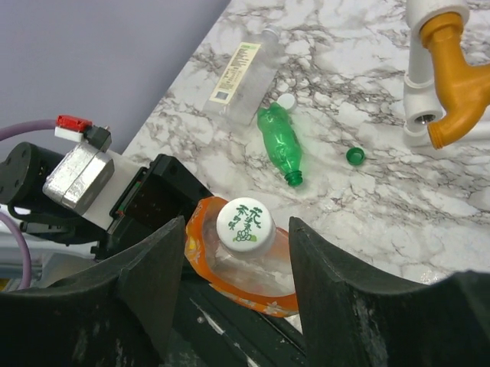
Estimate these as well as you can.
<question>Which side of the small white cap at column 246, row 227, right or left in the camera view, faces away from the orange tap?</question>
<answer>left</answer>
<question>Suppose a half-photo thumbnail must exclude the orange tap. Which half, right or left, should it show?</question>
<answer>left</answer>
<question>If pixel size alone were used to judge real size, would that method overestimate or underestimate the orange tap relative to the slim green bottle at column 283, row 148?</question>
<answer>overestimate</answer>
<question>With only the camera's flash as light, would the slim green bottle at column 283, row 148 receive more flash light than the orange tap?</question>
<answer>no</answer>
